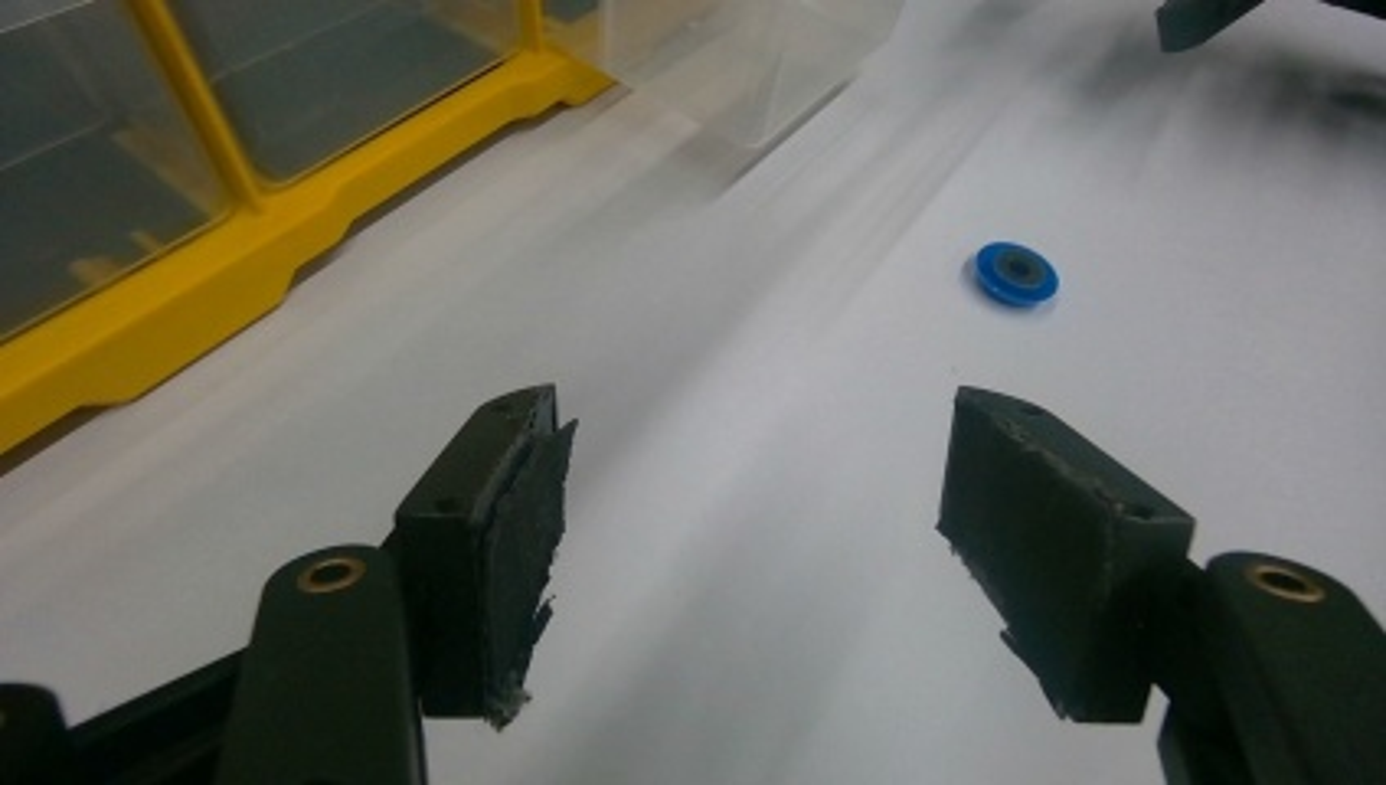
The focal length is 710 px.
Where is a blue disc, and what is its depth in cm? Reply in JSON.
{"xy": [1018, 279], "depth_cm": 24.7}
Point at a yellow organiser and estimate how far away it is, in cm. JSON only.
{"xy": [217, 122], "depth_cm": 18.9}
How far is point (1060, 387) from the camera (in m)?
0.229
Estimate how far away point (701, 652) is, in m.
0.171
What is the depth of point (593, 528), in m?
0.188
